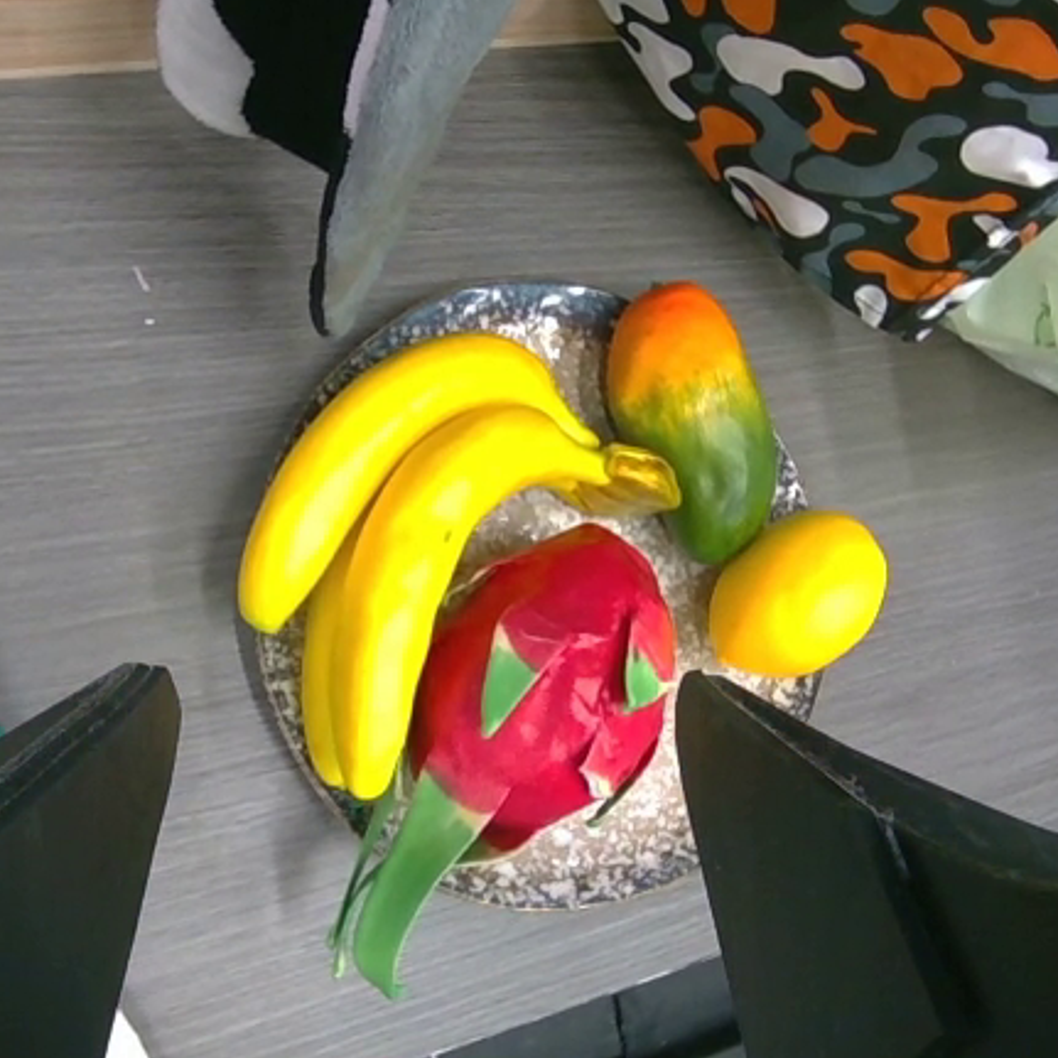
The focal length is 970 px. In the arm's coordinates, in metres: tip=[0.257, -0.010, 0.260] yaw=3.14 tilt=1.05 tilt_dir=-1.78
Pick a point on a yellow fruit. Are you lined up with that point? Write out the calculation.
Yellow fruit: pixel (799, 600)
Where the gripper would land if lowered straight down: (219, 697)
Offset right in the image ≈ 0.227 m
Offset up in the image ≈ 0.038 m
Image right, in the arm's axes = (cos(yaw), sin(yaw)) = (cos(3.14), sin(3.14)) = (-1.000, 0.002)
Image up, in the arm's axes = (-sin(yaw), cos(yaw)) = (-0.002, -1.000)
Move = offset right × image right + offset up × image up = 0.227 × (-1.000, 0.002) + 0.038 × (-0.002, -1.000) = (-0.227, -0.038) m
Goal = tip + move = (0.257, -0.010) + (-0.227, -0.038) = (0.030, -0.048) m
Distance to move = √((-0.227)² + (-0.038)²) = 0.230 m
Lined up (within 0.02 m)? 0.230 ≥ 0.02, so no
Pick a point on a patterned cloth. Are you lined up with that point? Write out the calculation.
Patterned cloth: pixel (902, 121)
Where the gripper would land if lowered straight down: (219, 697)
Offset right in the image ≈ 0.216 m
Offset up in the image ≈ 0.202 m
Image right, in the arm's axes = (cos(yaw), sin(yaw)) = (cos(3.14), sin(3.14)) = (-1.000, 0.002)
Image up, in the arm's axes = (-sin(yaw), cos(yaw)) = (-0.002, -1.000)
Move = offset right × image right + offset up × image up = 0.216 × (-1.000, 0.002) + 0.202 × (-0.002, -1.000) = (-0.216, -0.202) m
Goal = tip + move = (0.257, -0.010) + (-0.216, -0.202) = (0.041, -0.212) m
Distance to move = √((-0.216)² + (-0.202)²) = 0.296 m
Lined up (within 0.02 m)? 0.296 ≥ 0.02, so no
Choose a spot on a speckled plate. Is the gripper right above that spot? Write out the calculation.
Speckled plate: pixel (580, 865)
Where the gripper would land if lowered straight down: (219, 697)
Offset right in the image ≈ 0.152 m
Offset up in the image ≈ -0.072 m
Image right, in the arm's axes = (cos(yaw), sin(yaw)) = (cos(3.14), sin(3.14)) = (-1.000, 0.002)
Image up, in the arm's axes = (-sin(yaw), cos(yaw)) = (-0.002, -1.000)
Move = offset right × image right + offset up × image up = 0.152 × (-1.000, 0.002) + (-0.072) × (-0.002, -1.000) = (-0.152, 0.072) m
Goal = tip + move = (0.257, -0.010) + (-0.152, 0.072) = (0.105, 0.062) m
Distance to move = √((-0.152)² + 0.072²) = 0.168 m
Lined up (within 0.02 m)? 0.168 ≥ 0.02, so no
